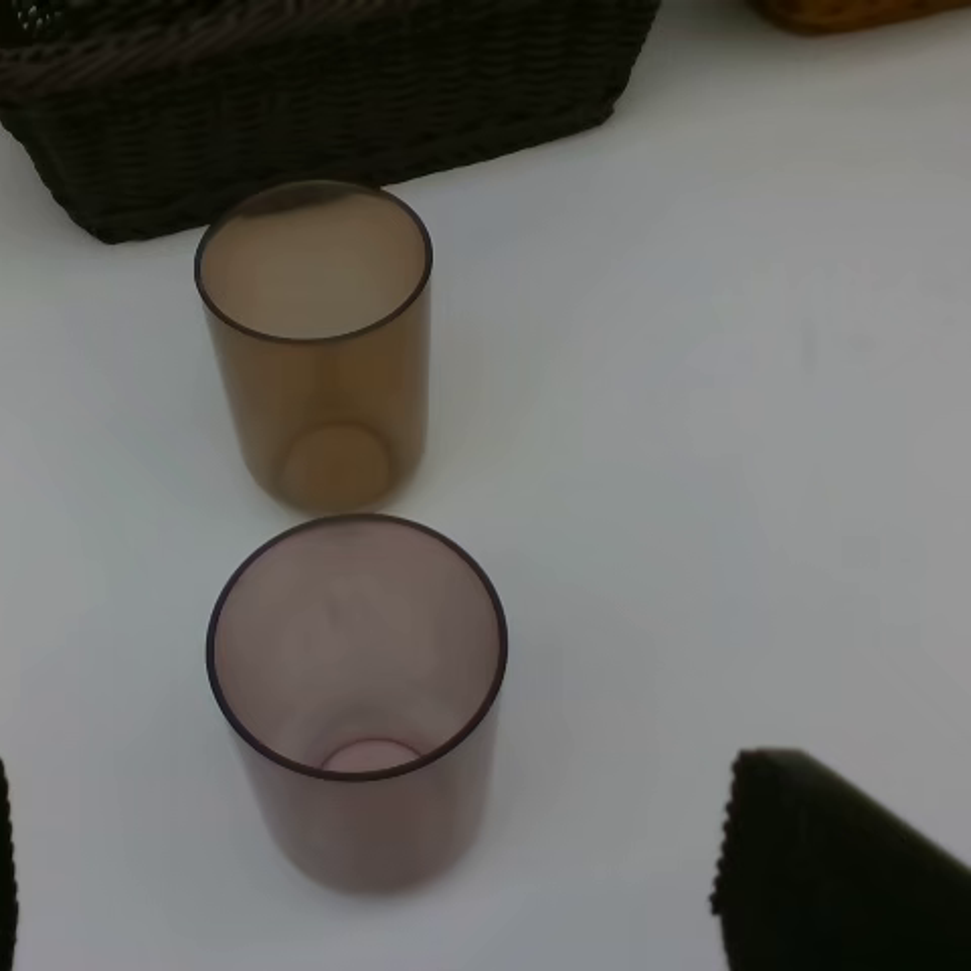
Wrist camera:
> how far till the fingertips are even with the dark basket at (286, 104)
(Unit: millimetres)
382mm
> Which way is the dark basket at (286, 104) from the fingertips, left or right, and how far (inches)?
0.8in to the left
